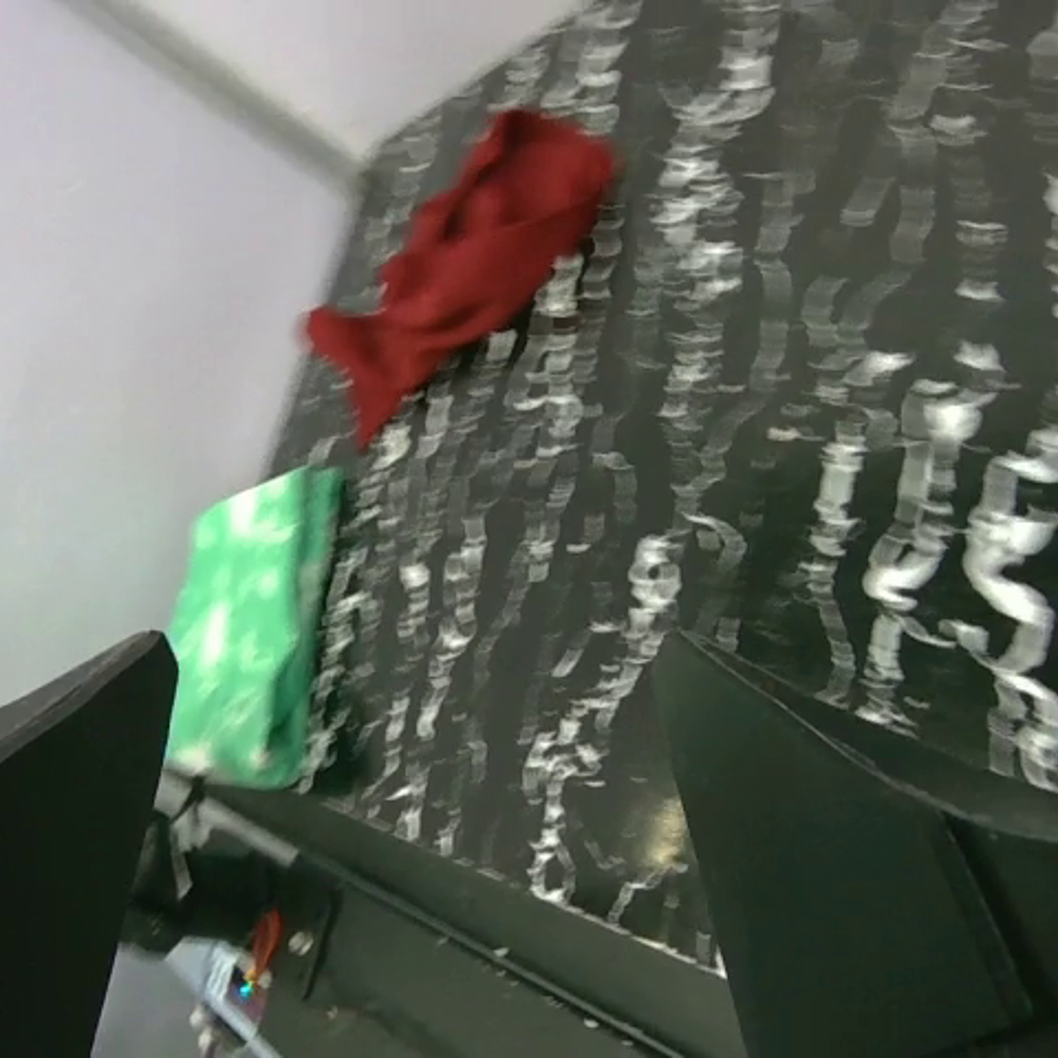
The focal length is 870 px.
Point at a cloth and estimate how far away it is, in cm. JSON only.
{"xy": [483, 247], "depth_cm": 63.6}
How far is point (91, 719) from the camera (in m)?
0.113
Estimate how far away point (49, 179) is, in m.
0.857
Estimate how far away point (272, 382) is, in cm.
100.1
